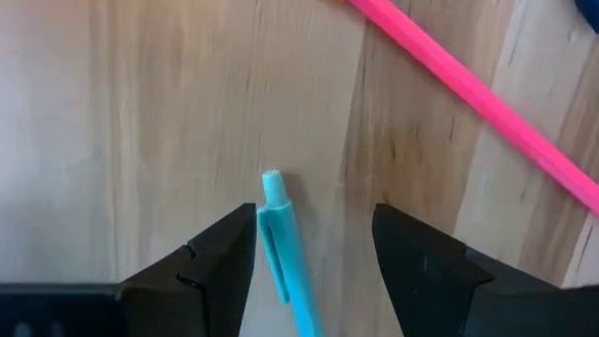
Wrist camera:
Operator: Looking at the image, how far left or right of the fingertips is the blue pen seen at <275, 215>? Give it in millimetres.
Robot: 15 millimetres to the left
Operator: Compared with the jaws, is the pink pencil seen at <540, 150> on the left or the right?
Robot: right
